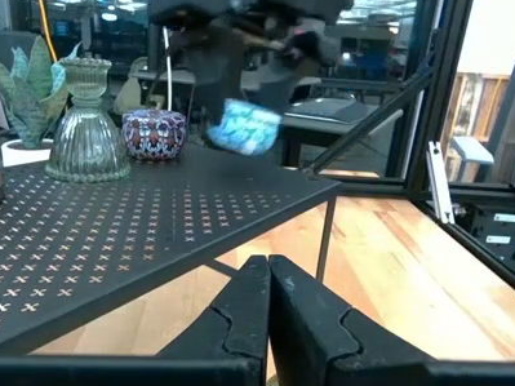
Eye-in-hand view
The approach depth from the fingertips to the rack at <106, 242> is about 117 mm.
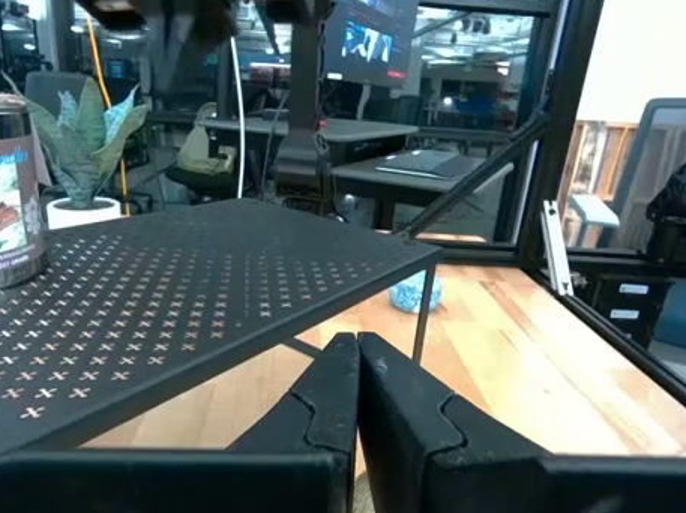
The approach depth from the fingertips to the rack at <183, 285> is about 157 mm.
